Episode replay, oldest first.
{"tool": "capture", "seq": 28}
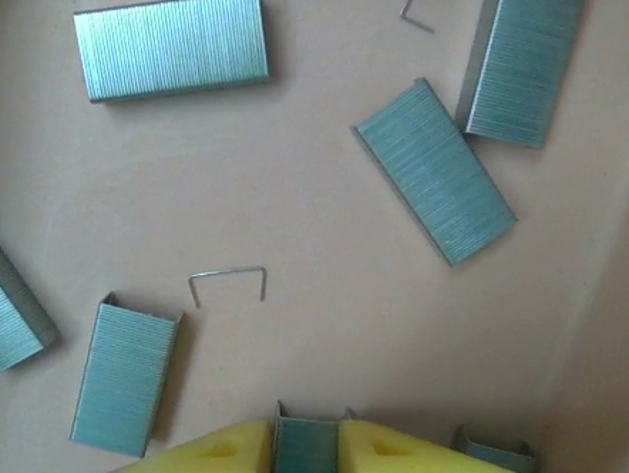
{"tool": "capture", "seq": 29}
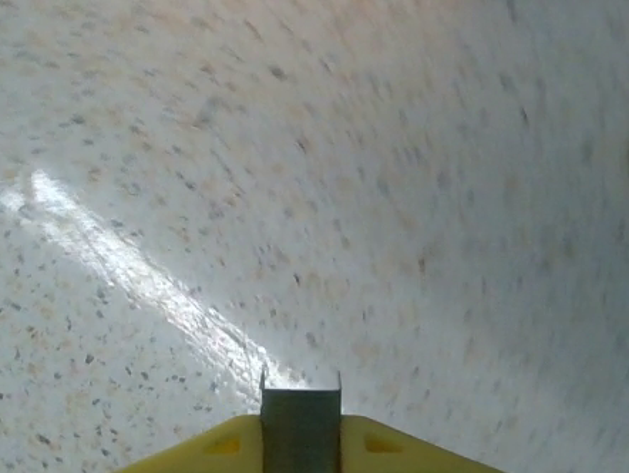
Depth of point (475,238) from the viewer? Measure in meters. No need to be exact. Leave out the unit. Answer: 0.18
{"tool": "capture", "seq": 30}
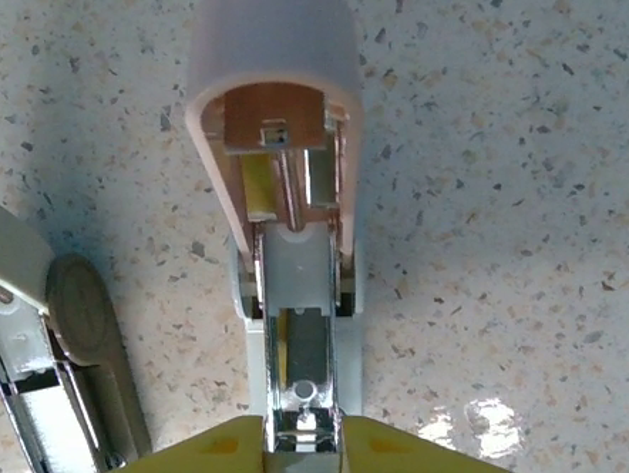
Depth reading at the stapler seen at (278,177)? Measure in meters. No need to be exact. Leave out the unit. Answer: 0.09
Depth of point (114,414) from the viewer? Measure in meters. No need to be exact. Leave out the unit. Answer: 0.13
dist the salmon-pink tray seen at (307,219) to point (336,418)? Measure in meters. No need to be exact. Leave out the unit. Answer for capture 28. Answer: 0.04
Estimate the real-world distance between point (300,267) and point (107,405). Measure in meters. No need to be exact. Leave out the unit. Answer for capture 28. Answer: 0.04
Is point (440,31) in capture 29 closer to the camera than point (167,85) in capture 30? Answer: no
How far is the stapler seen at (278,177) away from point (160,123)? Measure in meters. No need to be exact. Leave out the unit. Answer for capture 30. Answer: 0.06
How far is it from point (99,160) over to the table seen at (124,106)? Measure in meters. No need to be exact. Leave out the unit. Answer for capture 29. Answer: 0.02
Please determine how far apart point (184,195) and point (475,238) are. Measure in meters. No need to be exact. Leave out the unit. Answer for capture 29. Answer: 0.10
